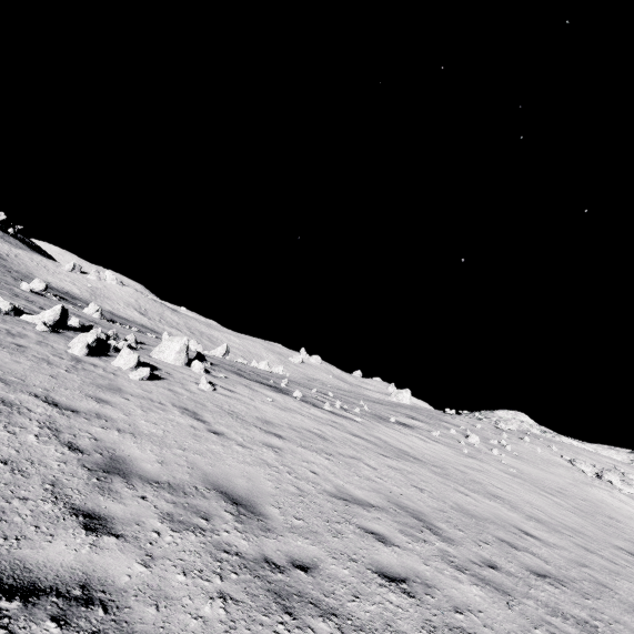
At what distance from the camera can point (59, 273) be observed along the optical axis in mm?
71098

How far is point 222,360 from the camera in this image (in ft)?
76.5

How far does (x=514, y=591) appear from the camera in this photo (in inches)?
222

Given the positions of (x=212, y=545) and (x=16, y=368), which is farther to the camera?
(x=16, y=368)

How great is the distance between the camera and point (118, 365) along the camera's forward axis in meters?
10.5

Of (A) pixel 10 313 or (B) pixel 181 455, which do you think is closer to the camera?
(B) pixel 181 455

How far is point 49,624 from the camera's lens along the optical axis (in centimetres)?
245

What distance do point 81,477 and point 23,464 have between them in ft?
2.04

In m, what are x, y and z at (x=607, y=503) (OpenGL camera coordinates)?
(14.63, -9.41, -17.54)

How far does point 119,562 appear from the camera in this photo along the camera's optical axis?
3223mm

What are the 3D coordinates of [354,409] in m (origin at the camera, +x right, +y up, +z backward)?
(2.04, -4.97, -18.93)

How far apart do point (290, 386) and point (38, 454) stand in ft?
49.3

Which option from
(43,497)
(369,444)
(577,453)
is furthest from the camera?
(577,453)

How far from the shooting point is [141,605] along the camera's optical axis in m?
2.86

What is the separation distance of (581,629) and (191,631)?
19.7 ft

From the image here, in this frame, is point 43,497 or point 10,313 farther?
point 10,313

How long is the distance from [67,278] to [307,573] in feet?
269

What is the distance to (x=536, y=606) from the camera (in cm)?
542

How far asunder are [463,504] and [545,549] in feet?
6.41

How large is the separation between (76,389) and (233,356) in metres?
63.8

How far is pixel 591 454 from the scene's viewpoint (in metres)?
29.3

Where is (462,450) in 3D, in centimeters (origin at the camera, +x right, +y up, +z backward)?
(728, -670, -1759)

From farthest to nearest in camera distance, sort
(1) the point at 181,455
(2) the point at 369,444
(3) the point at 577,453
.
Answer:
(3) the point at 577,453 → (2) the point at 369,444 → (1) the point at 181,455
